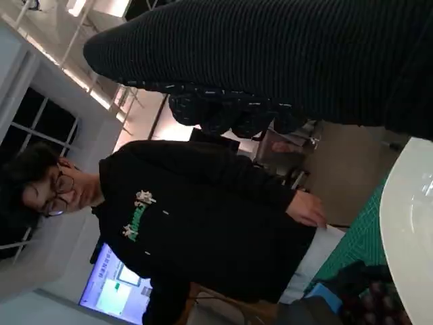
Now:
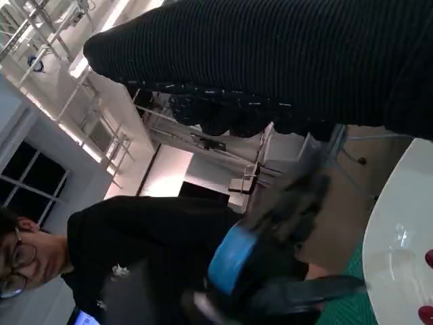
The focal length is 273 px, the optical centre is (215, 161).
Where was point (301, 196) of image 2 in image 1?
moved
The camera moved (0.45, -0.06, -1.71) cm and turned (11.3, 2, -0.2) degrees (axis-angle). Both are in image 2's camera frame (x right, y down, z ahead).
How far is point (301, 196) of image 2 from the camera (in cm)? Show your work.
Same point in image 1: it moved, so can't triangulate
Estimated depth ≈ 19.1 cm
